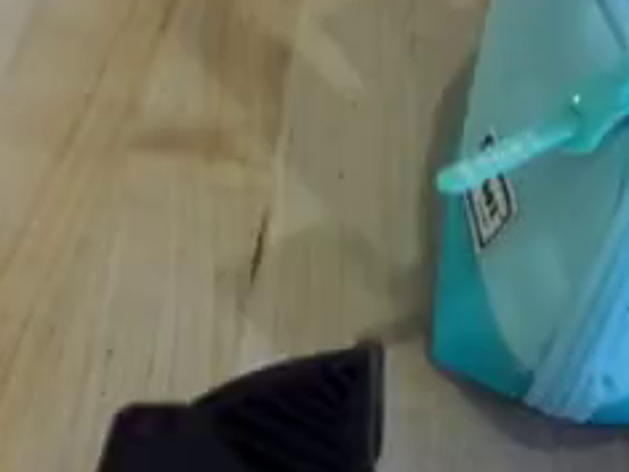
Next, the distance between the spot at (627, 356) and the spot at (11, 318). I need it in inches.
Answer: approx. 6 inches
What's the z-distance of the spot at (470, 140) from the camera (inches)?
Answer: approx. 12 inches
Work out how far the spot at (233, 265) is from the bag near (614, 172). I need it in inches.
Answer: approx. 5 inches
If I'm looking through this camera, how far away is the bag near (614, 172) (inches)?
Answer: approx. 9 inches
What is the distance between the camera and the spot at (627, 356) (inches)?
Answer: approx. 10 inches
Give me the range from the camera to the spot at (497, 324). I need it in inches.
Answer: approx. 10 inches
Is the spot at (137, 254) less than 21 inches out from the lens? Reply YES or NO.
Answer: YES
